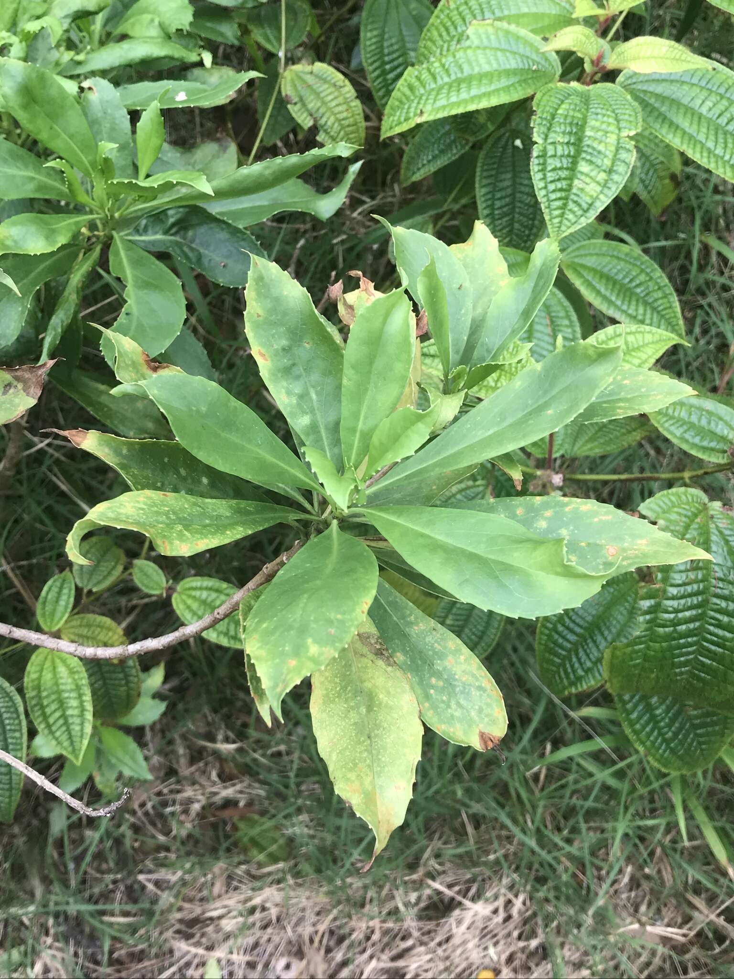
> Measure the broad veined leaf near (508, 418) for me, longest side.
Best guess, 4.1 inches.
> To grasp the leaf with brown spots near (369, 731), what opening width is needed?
Around 1.6 inches, I'd say.
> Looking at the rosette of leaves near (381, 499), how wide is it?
I'd estimate 9.1 inches.
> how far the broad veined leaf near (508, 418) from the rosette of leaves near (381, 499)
That's roughly 2.4 inches.
